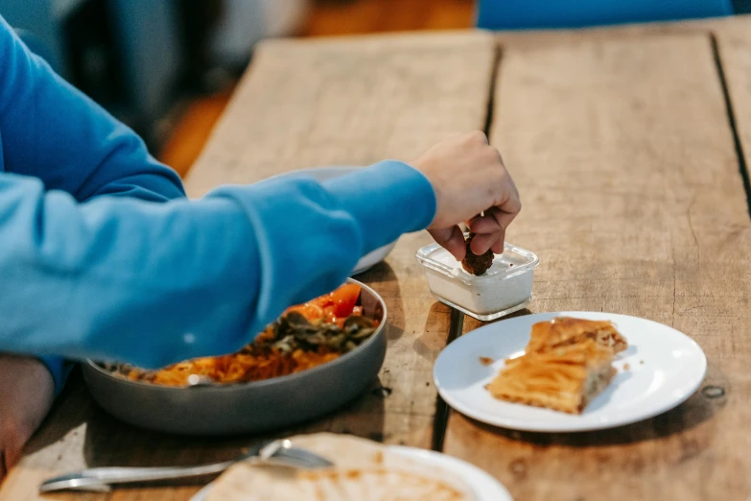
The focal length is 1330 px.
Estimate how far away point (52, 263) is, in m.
0.888
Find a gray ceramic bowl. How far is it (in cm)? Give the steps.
Pixel: (246, 396)
Opposite edges: (111, 414), (379, 368)
Span in the image = √((379 − 111)² + (414 − 368)²) = 272 px
Physical span ≈ 19.2 cm
Depth = focal length × physical span ÷ span in the image = 1330 × 19.2 ÷ 272 = 93.9 cm
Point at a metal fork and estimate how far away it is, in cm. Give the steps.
Pixel: (157, 474)
Opposite edges: (39, 486), (327, 460)
Span in the image = √((327 − 39)² + (486 − 460)²) = 289 px
Physical span ≈ 19.7 cm
Depth = focal length × physical span ÷ span in the image = 1330 × 19.7 ÷ 289 = 90.7 cm
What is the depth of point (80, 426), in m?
1.005
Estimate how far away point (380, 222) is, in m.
0.979
